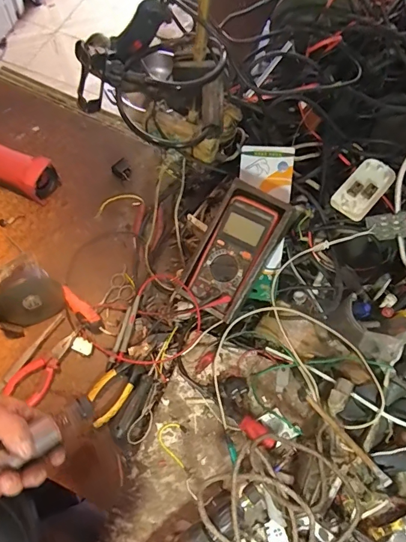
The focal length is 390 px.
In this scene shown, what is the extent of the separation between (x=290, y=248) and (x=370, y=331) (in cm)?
18.8

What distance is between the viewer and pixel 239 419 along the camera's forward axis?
1.913 feet

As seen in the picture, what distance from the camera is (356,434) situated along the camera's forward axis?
0.580 metres

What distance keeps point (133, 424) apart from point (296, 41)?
0.696m

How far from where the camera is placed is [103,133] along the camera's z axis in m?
0.826

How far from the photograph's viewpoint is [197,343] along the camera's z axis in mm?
642

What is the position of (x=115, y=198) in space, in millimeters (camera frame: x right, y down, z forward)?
(-171, -141, 766)

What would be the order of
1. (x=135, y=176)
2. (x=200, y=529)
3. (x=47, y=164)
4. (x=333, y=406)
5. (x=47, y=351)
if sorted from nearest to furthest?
(x=200, y=529) → (x=333, y=406) → (x=47, y=351) → (x=47, y=164) → (x=135, y=176)

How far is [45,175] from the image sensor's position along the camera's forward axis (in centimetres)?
74.4

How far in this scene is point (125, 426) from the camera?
59.8 cm

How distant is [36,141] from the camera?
0.796 metres

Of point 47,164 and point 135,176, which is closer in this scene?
point 47,164

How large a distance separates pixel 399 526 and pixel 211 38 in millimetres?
715

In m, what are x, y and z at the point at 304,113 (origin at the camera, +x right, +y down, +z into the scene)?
(0.177, -0.274, 0.686)

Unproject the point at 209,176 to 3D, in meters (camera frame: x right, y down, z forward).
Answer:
(0.013, -0.183, 0.765)

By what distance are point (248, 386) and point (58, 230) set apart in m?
0.442

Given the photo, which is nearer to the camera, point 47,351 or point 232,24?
point 47,351

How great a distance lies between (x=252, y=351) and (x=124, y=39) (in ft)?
1.661

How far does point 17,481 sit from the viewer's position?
0.359m

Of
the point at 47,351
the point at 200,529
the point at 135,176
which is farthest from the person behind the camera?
the point at 135,176

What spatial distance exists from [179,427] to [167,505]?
103 mm

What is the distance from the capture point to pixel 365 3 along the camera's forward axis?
0.682 m
